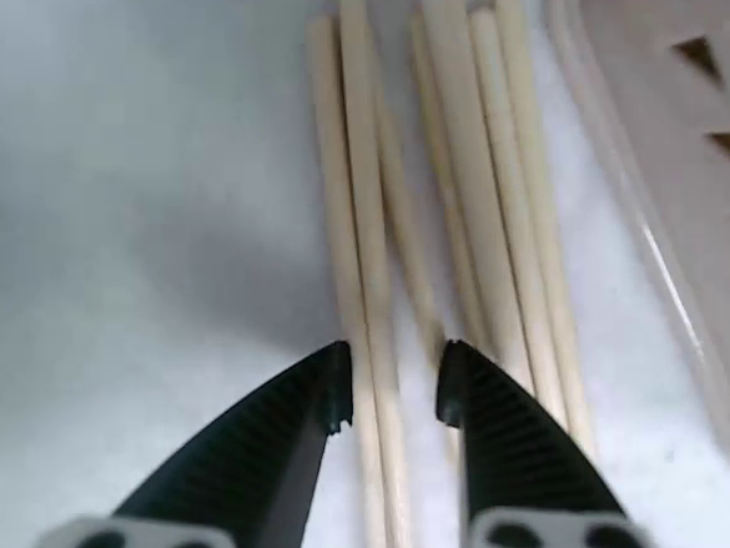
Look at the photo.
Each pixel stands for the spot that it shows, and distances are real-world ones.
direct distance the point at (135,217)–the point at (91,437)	53 mm.
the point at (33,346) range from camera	128 mm.
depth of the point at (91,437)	133 mm.
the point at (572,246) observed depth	135 mm.
